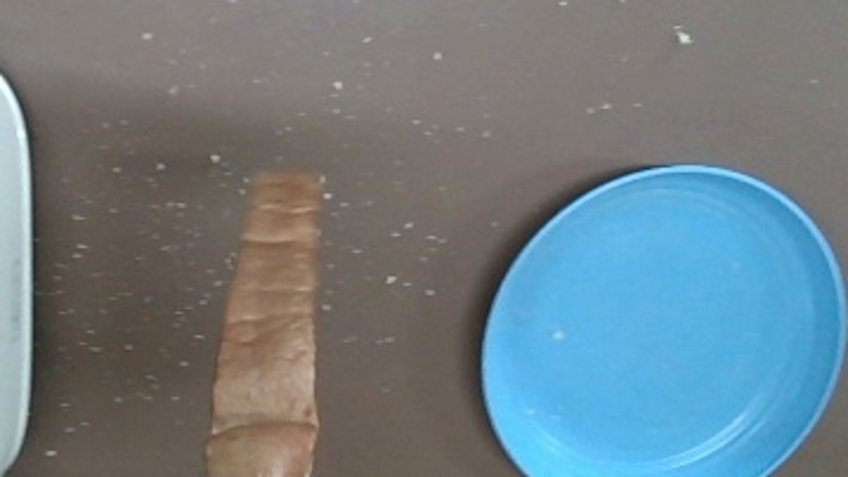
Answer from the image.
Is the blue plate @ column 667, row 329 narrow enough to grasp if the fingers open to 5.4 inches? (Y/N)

N

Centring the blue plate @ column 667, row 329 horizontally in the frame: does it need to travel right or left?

left

